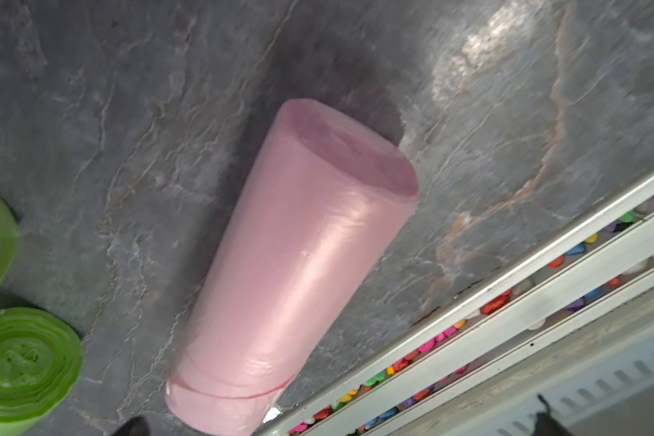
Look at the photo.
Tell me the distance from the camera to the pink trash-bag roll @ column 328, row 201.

11.1 cm

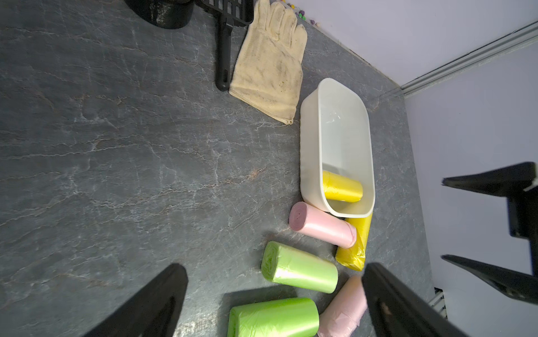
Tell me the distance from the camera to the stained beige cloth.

35.7 cm

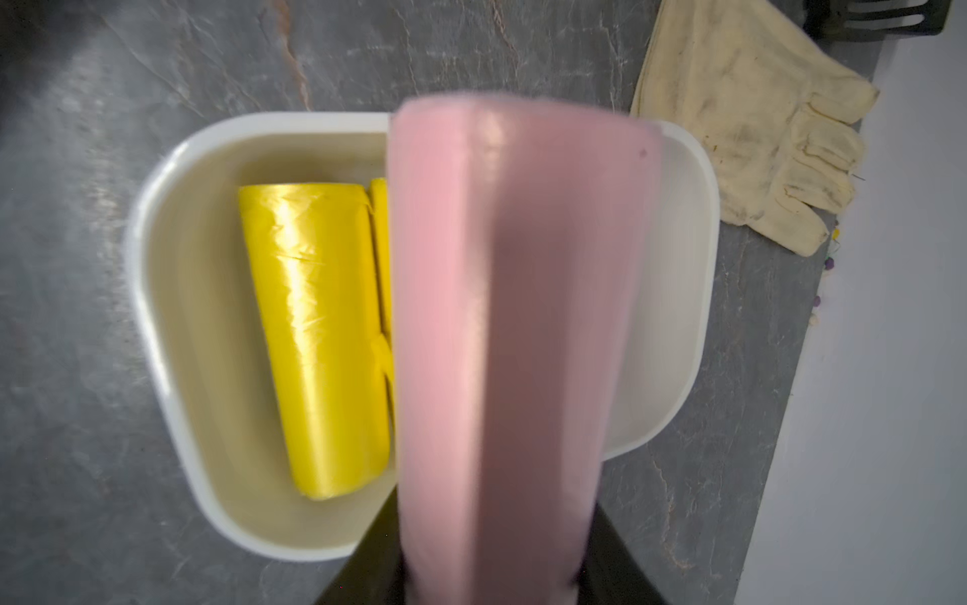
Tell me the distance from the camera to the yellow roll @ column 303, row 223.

12.2 cm

